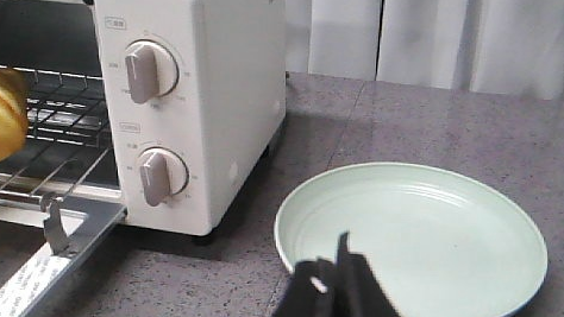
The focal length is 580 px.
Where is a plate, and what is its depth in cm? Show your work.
Position in the image: (456, 254)
Edge pixels: (302, 184), (529, 299)
Apparent size = √((529 - 302)² + (299 - 184)²) = 254 px
True size ≈ 19.2 cm
Depth = focal length · true size / apparent size = 580 · 19.2 / 254 = 43.8 cm
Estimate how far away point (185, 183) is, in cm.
39.3
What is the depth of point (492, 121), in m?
0.663
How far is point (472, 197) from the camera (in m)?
0.486
